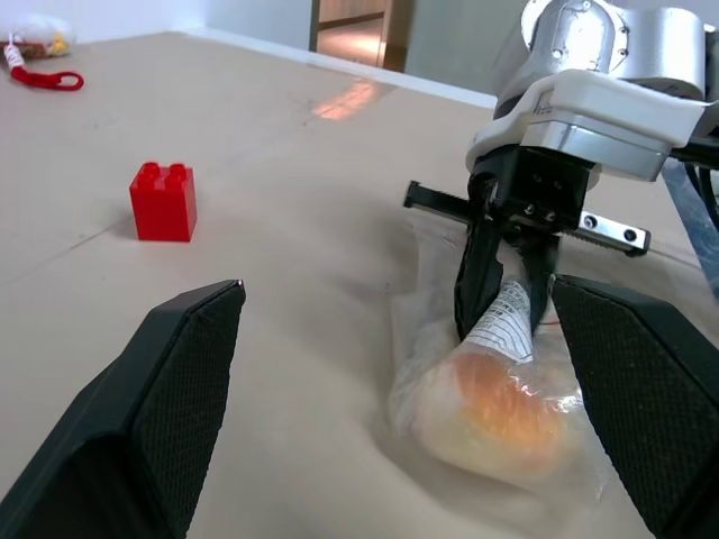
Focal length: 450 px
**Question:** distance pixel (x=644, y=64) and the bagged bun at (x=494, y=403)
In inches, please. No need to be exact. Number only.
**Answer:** 7

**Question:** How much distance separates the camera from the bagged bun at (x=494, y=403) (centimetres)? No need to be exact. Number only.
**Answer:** 16

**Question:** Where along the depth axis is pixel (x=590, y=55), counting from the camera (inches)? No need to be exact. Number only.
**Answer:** 8

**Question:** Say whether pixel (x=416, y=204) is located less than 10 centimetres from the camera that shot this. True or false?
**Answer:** False.

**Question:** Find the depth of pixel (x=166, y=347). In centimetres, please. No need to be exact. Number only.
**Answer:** 7

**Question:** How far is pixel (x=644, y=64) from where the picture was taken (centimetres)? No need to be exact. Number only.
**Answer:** 20

